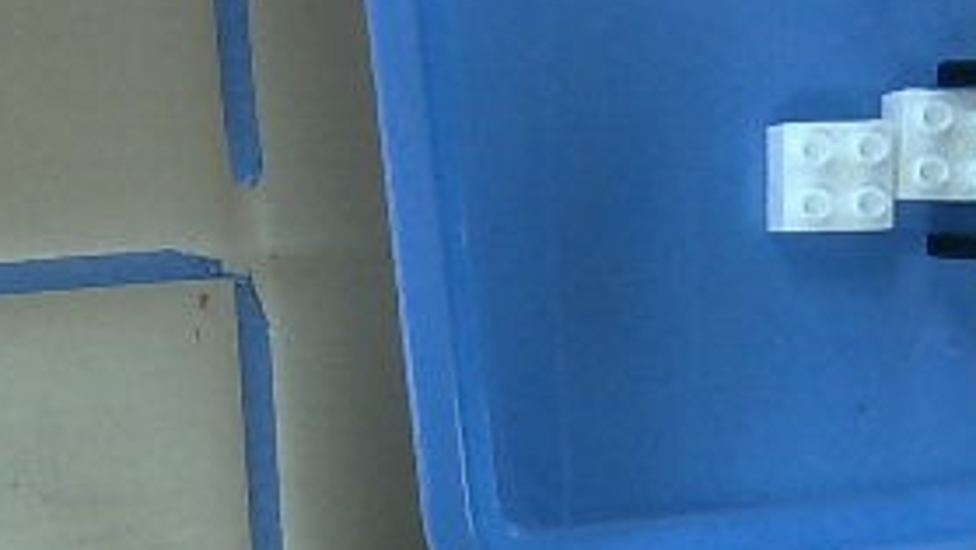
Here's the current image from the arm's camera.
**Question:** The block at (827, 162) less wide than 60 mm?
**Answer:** yes

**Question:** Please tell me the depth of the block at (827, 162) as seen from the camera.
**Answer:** 475 mm

